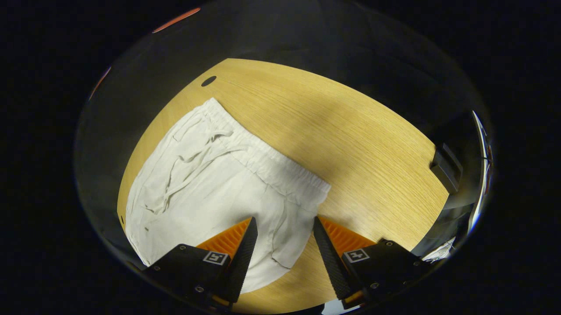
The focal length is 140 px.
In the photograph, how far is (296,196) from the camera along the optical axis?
15.1cm

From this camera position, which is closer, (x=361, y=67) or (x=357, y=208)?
(x=357, y=208)

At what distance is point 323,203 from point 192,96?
424 mm

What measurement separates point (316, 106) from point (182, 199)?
265mm

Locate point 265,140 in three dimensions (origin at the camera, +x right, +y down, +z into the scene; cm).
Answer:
(-2.2, -3.2, 18.8)

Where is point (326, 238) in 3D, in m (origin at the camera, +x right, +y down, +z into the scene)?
(0.037, 0.073, 0.096)

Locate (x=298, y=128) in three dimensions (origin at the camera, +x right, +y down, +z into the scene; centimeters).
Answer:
(2.2, -5.0, 18.5)

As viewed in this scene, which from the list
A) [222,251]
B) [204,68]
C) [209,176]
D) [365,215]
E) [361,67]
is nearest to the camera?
[222,251]

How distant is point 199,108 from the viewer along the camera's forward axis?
0.234 m

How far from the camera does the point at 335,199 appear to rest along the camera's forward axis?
14.3 cm

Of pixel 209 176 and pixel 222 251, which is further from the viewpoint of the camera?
pixel 209 176

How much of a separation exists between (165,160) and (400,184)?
1.308 ft

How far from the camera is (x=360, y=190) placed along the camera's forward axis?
14.1 cm

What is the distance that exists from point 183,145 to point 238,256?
233 mm

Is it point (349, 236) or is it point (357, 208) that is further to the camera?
point (357, 208)

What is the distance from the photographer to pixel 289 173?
161 mm

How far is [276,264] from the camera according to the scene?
12.3 centimetres

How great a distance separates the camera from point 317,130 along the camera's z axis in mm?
179

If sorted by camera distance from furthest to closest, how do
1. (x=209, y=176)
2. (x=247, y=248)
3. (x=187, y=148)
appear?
(x=187, y=148) → (x=209, y=176) → (x=247, y=248)

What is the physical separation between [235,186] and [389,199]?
193 mm

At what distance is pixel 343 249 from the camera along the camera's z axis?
0.243 ft

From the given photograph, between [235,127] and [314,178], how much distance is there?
14.1cm

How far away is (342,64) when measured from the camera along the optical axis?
0.471 metres
